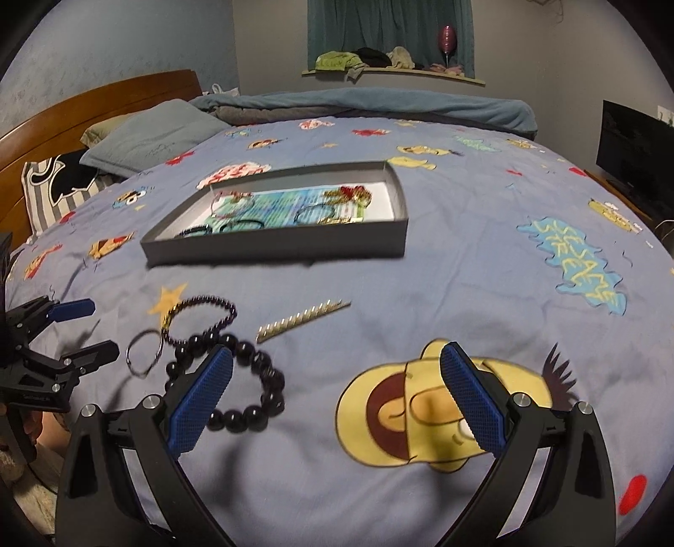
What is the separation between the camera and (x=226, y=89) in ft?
5.702

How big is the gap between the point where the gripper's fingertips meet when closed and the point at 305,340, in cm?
4.2

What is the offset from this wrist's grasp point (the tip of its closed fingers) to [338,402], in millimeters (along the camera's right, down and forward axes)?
(2, 36, 7)

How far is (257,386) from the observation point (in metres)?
0.150

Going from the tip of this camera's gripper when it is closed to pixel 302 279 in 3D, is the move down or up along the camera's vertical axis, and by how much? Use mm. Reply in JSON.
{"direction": "up", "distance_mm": 33}

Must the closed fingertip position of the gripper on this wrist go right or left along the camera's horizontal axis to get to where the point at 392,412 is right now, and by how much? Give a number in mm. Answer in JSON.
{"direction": "right", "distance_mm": 31}

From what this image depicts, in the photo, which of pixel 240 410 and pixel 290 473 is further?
pixel 240 410

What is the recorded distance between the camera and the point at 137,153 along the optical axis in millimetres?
658

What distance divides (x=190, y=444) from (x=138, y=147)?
1.056 metres

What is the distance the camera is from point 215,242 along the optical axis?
226 millimetres

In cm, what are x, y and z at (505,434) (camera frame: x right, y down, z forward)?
(5.0, 4.7, 5.3)

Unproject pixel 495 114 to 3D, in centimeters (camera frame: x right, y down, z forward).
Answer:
(73.2, -72.9, 83.6)

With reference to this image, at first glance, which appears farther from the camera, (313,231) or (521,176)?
(521,176)

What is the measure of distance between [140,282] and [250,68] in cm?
260.0

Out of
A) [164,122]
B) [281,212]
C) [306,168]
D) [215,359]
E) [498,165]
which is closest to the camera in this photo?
[215,359]

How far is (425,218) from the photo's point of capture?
27.4 centimetres

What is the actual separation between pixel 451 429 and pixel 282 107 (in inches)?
53.61

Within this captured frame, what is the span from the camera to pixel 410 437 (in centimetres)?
11.5

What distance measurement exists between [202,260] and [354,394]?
0.199 meters

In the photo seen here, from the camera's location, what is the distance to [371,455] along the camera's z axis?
0.114m

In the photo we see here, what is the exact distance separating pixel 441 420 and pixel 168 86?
198.3 cm

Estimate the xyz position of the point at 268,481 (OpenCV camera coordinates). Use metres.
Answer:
(-0.036, 0.114, 0.106)

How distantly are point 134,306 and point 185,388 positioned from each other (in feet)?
0.684

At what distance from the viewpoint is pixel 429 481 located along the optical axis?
0.313 feet

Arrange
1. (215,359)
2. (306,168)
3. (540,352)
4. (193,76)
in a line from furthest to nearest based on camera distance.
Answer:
(193,76) → (306,168) → (540,352) → (215,359)

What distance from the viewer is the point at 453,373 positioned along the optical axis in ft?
0.306

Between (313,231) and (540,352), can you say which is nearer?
(540,352)
